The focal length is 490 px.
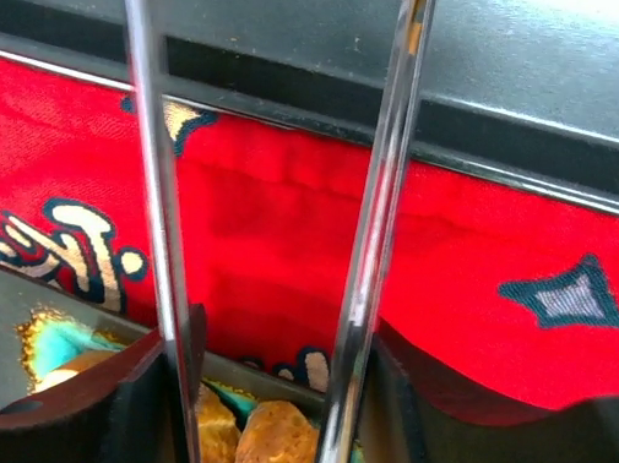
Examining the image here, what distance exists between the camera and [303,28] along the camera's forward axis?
0.155 meters

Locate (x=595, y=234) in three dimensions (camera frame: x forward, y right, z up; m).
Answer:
(0.144, 0.084, -0.001)

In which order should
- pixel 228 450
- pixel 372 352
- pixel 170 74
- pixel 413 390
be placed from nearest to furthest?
pixel 413 390 → pixel 372 352 → pixel 170 74 → pixel 228 450

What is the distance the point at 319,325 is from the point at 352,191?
55mm

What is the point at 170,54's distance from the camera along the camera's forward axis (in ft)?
0.545

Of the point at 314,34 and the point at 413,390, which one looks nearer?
the point at 413,390

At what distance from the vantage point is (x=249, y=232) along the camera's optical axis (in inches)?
6.81

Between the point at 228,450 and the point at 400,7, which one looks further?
the point at 228,450

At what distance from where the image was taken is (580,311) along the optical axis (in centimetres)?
15.2

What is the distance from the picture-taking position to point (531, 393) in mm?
169

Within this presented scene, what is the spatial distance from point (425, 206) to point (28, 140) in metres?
0.148

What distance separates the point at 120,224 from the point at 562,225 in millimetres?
155

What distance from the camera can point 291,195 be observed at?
6.42 inches

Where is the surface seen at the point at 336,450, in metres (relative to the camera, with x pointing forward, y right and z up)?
(0.113, 0.006, -0.052)

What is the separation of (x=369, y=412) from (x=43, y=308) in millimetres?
159

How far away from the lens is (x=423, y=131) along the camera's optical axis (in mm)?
148

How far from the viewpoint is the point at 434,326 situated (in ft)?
0.550

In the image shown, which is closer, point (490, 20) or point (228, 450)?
point (490, 20)

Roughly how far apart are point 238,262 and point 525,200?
99mm

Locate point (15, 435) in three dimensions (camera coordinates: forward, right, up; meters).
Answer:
(0.046, -0.029, -0.020)

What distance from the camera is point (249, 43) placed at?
160 mm

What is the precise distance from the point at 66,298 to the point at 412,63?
0.160 meters

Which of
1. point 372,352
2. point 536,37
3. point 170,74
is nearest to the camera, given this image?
point 372,352
